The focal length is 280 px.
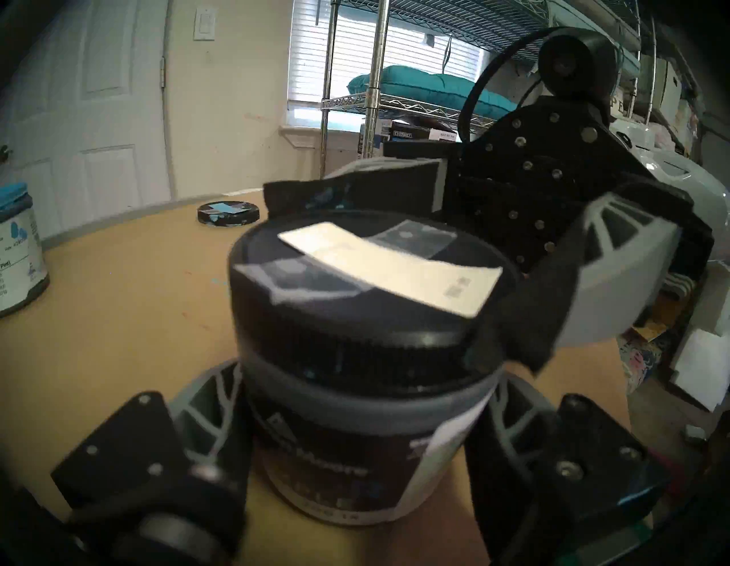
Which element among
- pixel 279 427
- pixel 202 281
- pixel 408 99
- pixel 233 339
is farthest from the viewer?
pixel 408 99

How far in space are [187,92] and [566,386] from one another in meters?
1.168

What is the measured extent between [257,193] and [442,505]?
469 mm

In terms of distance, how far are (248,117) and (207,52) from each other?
251mm

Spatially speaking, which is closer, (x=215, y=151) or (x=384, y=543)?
(x=384, y=543)

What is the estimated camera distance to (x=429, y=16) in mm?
804

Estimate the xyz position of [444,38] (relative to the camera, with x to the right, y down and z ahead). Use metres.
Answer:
(0.342, -1.030, 1.020)

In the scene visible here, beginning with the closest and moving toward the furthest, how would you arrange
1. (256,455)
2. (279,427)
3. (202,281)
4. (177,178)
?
(279,427) → (256,455) → (202,281) → (177,178)

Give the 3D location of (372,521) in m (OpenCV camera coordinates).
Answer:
(0.003, 0.074, 0.075)

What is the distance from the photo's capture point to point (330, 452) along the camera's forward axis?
5.9 cm

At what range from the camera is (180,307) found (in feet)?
0.532

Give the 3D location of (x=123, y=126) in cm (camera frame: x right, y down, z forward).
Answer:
(-82.9, -53.5, 77.5)

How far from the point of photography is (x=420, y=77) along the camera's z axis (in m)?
0.649

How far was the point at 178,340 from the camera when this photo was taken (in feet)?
0.452

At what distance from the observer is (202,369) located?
0.408 ft

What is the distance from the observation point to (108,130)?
29.91 inches

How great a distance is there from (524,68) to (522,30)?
1.684ft

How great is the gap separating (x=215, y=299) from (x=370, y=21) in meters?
1.244

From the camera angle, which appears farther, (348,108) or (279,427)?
(348,108)

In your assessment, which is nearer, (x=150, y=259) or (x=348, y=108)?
(x=150, y=259)

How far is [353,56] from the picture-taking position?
3.132 feet

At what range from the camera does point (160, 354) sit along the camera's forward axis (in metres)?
0.127

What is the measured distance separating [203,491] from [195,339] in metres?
0.110
